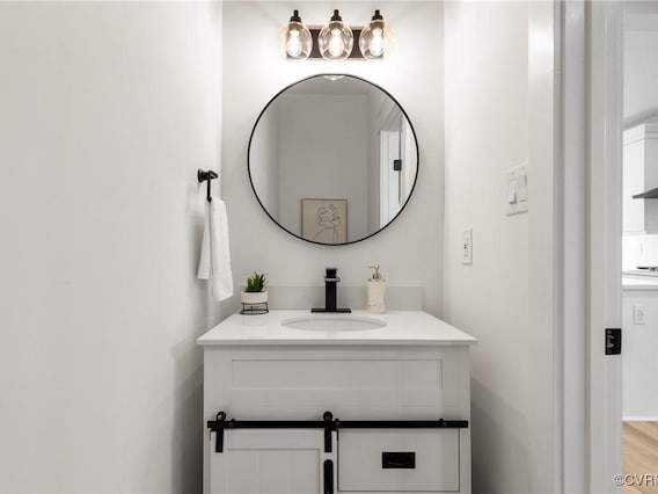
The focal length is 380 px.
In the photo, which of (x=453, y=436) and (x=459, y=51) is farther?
(x=459, y=51)

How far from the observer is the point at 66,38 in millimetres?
633

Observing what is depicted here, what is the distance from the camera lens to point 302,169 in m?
1.76

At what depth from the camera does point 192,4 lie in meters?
1.32

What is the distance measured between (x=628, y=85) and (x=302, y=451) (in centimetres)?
301

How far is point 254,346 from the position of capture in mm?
1145

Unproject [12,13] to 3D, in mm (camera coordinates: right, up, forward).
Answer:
(-443, 327, 519)

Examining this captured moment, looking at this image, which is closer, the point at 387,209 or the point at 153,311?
the point at 153,311

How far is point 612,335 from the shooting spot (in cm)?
91

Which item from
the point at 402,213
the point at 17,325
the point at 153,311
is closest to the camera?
the point at 17,325

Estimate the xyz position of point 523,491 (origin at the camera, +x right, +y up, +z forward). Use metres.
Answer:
(0.53, -0.67, 1.07)

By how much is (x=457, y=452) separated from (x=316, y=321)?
2.26 feet

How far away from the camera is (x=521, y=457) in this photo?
42.4 inches

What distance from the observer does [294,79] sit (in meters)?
1.76

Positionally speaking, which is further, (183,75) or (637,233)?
(637,233)

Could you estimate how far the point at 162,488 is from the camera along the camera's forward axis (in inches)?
42.2

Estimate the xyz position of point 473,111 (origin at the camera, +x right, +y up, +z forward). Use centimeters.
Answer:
(54, 50, 145)

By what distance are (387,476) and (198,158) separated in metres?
1.22

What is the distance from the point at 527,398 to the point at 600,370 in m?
0.21

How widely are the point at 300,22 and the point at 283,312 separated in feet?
4.17

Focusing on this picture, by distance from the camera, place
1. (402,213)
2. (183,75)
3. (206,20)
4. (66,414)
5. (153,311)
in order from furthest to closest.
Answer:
1. (402,213)
2. (206,20)
3. (183,75)
4. (153,311)
5. (66,414)

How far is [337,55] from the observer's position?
1.71 meters

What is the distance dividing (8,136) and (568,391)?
118cm
